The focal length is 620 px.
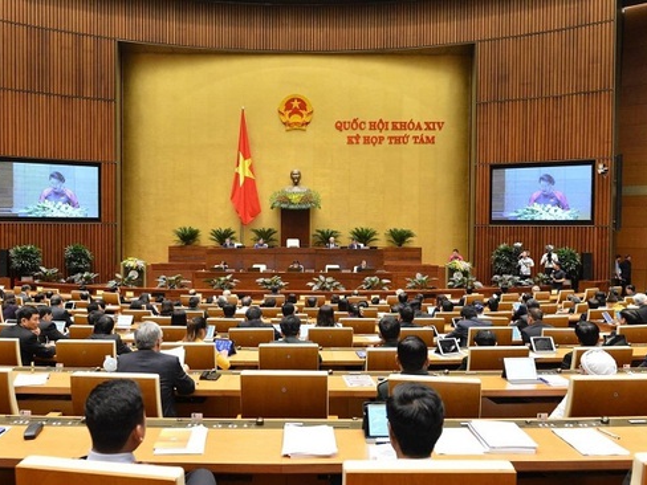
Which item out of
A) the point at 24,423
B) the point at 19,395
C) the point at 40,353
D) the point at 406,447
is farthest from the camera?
the point at 40,353

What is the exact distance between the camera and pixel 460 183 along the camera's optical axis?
17665 millimetres

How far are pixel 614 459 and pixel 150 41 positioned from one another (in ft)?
53.5

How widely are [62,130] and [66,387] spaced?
43.9 ft

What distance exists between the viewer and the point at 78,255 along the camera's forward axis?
595 inches

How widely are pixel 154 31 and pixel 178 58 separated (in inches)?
40.9

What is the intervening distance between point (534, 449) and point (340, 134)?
15.5 metres

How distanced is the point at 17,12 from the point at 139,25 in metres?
2.96

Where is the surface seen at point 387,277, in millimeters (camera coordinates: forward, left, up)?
(14106, -1440, -790)

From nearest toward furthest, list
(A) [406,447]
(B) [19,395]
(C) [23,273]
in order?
(A) [406,447] → (B) [19,395] → (C) [23,273]

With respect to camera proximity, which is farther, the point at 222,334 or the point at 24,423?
the point at 222,334

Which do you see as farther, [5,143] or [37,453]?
[5,143]

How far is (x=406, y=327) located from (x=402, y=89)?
12.6 metres

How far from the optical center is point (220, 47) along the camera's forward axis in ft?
55.7

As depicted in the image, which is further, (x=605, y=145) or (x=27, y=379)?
(x=605, y=145)

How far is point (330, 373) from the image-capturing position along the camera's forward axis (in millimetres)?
4225

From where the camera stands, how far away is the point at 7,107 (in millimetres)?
14864

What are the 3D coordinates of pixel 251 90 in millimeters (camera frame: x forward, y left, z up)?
(17413, 2030, 4256)

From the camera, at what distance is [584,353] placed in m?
4.56

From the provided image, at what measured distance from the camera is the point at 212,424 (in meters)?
2.97

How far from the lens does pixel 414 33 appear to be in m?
17.0

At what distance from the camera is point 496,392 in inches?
149

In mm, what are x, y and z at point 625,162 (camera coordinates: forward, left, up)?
(16936, -8003, 2133)
